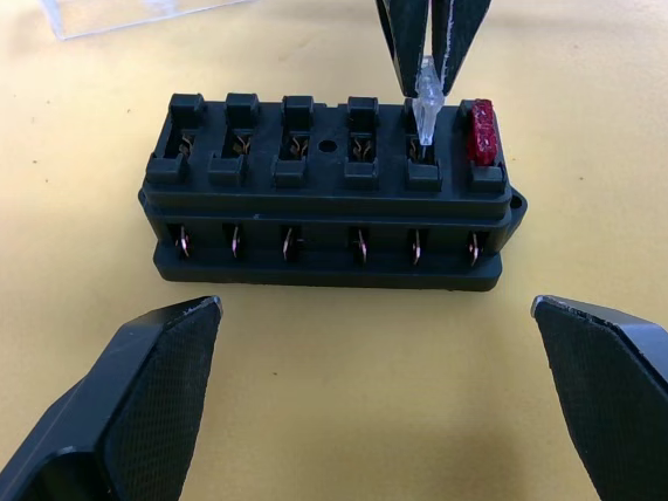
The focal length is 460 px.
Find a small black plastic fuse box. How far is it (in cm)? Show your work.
Position in the image: (302, 191)
Edge pixels: (143, 185), (522, 196)
Size in pixels = sqrt((522 - 143)^2 + (196 - 185)^2) = 379 px
True size: about 10.4 cm
Distance from the camera = focal length * true size / size in pixels = 460 * 10.4 / 379 = 12.6 cm
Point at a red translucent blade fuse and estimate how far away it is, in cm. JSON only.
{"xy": [483, 138], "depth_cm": 11.7}
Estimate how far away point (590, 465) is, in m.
0.080
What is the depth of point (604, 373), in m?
0.076
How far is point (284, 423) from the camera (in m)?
0.109
